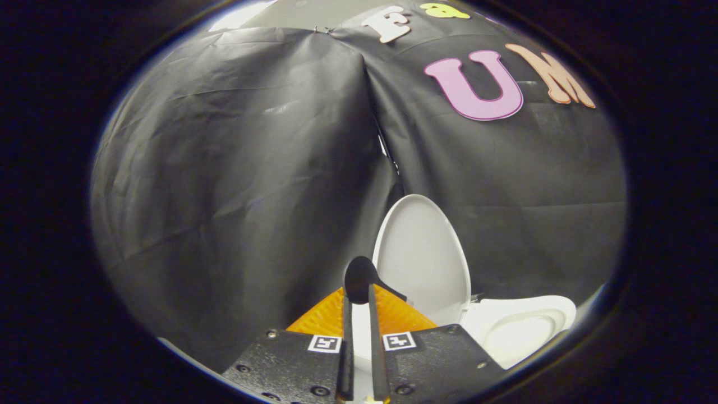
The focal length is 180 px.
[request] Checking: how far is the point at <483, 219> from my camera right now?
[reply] 20.5 in
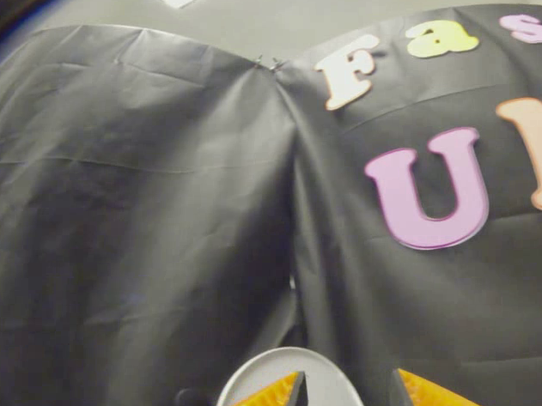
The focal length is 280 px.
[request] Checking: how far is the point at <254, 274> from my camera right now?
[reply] 27.4 in
